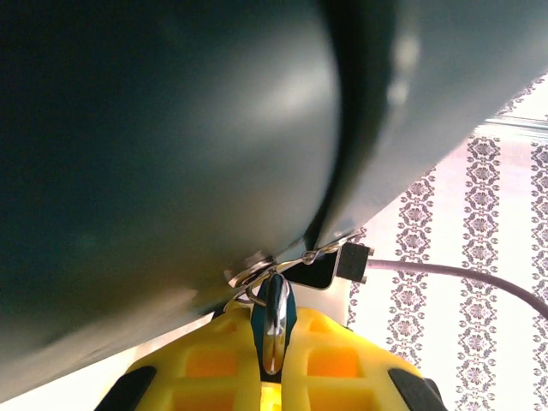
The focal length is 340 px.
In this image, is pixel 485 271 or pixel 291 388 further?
pixel 485 271

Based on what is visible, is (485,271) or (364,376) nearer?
(364,376)

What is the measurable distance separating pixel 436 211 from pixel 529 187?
20.8 centimetres

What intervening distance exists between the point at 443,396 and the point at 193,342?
2.397 feet

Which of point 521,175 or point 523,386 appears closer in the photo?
point 523,386

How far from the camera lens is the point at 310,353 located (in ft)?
0.232

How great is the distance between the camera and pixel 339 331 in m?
0.079

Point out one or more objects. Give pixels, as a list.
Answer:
- padlock [259, 318]

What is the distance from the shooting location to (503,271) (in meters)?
0.680

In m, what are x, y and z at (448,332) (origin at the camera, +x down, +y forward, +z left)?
(0.245, 0.658, -0.355)

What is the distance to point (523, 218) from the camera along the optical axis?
2.313ft

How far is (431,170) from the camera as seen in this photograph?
759 mm

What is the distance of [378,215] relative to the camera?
0.739 meters

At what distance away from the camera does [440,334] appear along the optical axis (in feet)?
2.158

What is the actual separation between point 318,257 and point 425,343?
1.924 ft

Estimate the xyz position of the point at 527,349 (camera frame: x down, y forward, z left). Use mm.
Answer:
(271, 638, -497)

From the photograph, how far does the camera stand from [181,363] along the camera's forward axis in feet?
0.216

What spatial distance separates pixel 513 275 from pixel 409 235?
0.702ft
